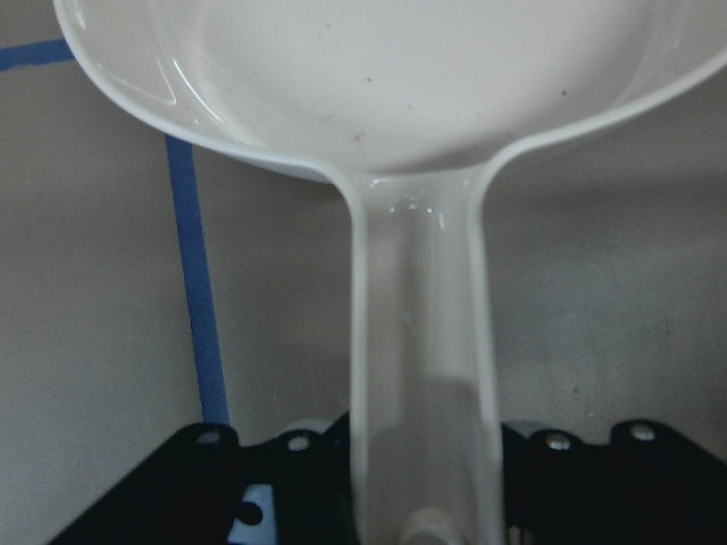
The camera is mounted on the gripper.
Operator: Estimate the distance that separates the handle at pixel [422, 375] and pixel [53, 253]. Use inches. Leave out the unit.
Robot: 6.2
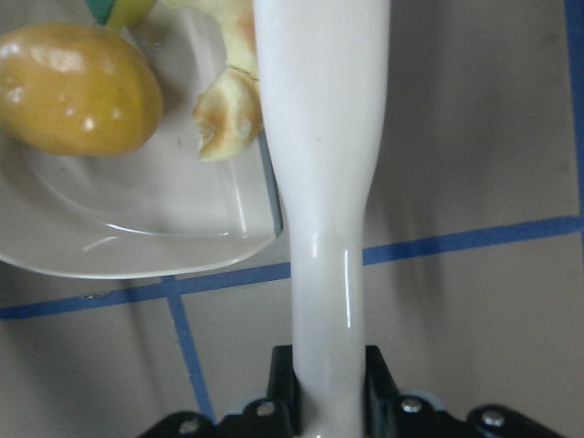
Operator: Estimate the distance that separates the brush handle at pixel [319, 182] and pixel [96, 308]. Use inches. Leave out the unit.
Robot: 8.5
